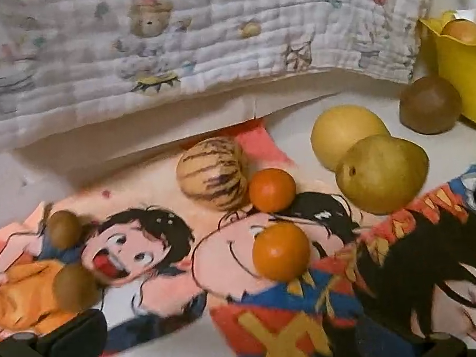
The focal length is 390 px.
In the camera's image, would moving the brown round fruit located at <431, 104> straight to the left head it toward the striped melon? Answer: Yes.
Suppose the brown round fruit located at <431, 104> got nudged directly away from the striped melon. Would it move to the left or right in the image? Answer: Right.
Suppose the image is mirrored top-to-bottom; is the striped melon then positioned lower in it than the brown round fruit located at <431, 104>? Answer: No.
